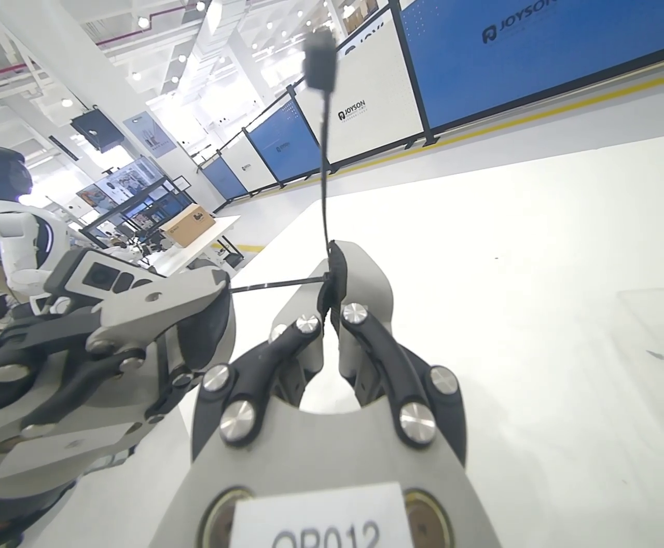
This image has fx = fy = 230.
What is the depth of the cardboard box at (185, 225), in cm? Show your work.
Physical size ≈ 26.3 cm
Edges: (170, 238), (205, 211)
Apparent size = √((205 − 170)² + (238 − 211)²) = 44 px
Depth = focal length × physical size ÷ apparent size = 230 × 26.3 ÷ 44 = 137.5 cm
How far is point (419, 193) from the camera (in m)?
0.452
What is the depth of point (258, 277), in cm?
52.7
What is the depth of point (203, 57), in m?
4.052
